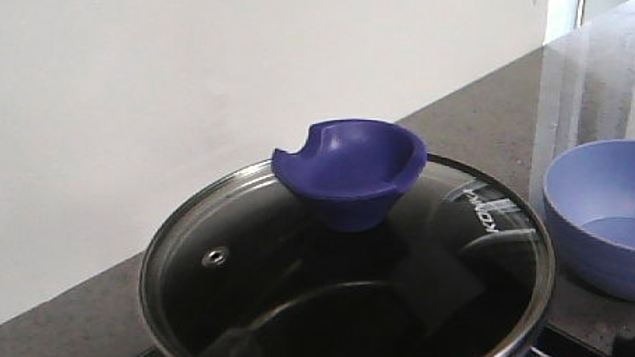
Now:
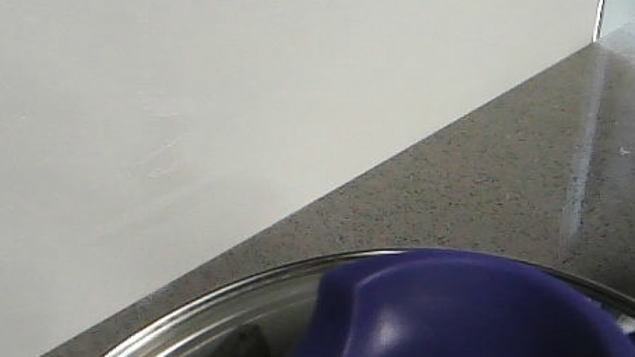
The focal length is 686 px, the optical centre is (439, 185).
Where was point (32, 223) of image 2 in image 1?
[141, 160]
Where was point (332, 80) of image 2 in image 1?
[333, 71]
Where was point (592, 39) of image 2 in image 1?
[543, 42]
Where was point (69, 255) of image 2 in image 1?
[161, 184]
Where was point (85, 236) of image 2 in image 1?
[172, 171]
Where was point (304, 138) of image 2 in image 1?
[314, 112]
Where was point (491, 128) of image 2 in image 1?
[456, 109]
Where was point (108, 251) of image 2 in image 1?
[185, 183]
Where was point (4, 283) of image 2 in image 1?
[124, 199]
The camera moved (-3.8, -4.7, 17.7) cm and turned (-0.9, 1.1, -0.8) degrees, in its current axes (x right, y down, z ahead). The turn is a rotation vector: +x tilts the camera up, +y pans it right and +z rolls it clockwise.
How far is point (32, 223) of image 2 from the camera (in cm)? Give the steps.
In image 1: (141, 160)
Lens distortion: small
Without the rotation = (141, 160) rotated by (0.9, -1.1, 0.8) degrees = (125, 145)
Parallax in x = 125 − 32 = 93 px
Pixels from centre = 125 − 439 = -314 px
Depth = (focal length × move right − pixels from centre × move ahead) ÷ parallax = (686 × (-3.8) − (-314) × 17.7) ÷ 93 = (-2606.8 − (-5557.8)) ÷ 93 = 2951 ÷ 93 = 31.7 cm
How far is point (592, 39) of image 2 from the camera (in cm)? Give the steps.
In image 1: (543, 42)
Lens distortion: small
Without the rotation = (543, 42) rotated by (0.9, -1.1, 0.8) degrees = (532, 33)
Parallax in x = 532 − 592 = -60 px
Pixels from centre = 532 − 439 = 93 px
Depth = (focal length × move right − pixels from centre × move ahead) ÷ parallax = (686 × (-3.8) − 93 × 17.7) ÷ (-60) = (-2606.8 − 1646.1) ÷ (-60) = -4252.9 ÷ (-60) = 70.9 cm
